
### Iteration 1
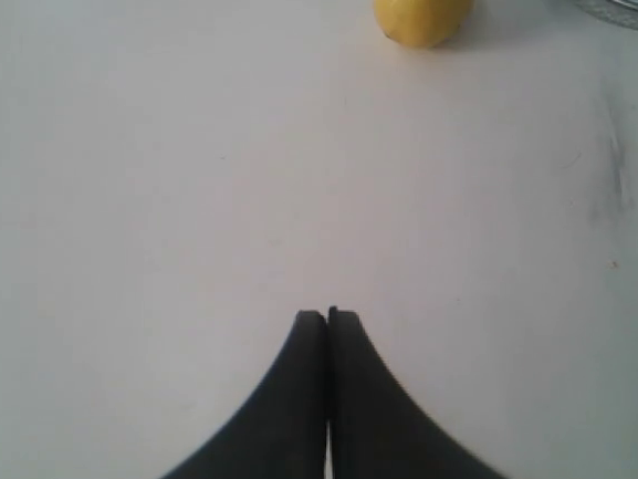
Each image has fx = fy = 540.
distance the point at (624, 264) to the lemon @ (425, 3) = 18.2cm
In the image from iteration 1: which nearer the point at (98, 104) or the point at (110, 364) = The point at (110, 364)
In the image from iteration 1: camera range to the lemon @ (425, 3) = 30.9cm

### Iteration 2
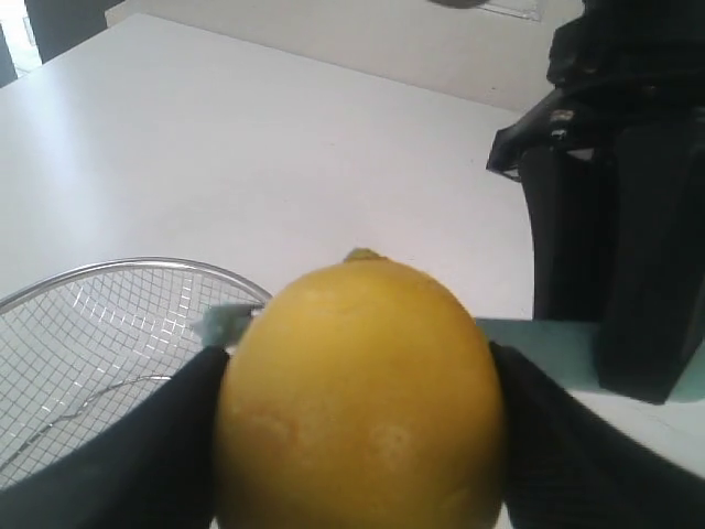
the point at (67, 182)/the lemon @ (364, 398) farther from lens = The point at (67, 182)
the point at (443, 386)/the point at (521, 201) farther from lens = The point at (521, 201)
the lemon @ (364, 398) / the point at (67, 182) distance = 46.6cm
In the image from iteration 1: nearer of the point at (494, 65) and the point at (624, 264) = The point at (624, 264)
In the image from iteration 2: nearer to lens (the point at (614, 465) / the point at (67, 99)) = The point at (614, 465)
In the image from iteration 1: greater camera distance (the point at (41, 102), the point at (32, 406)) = The point at (41, 102)
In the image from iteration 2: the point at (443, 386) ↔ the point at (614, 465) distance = 2.8cm
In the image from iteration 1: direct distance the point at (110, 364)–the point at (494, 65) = 29.5cm
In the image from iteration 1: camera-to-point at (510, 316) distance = 29.8cm
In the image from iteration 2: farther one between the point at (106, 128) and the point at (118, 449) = The point at (106, 128)
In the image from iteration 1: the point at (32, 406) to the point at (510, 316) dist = 26.9cm
